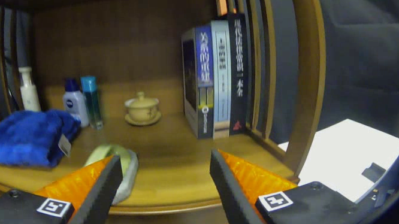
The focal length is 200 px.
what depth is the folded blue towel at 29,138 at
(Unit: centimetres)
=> about 24.8 centimetres
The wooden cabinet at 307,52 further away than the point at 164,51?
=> no
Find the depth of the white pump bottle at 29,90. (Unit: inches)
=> about 14.1 inches
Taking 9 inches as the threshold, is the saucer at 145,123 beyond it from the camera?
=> yes
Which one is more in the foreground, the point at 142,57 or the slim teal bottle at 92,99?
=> the slim teal bottle at 92,99
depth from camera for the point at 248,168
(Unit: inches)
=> about 4.9 inches
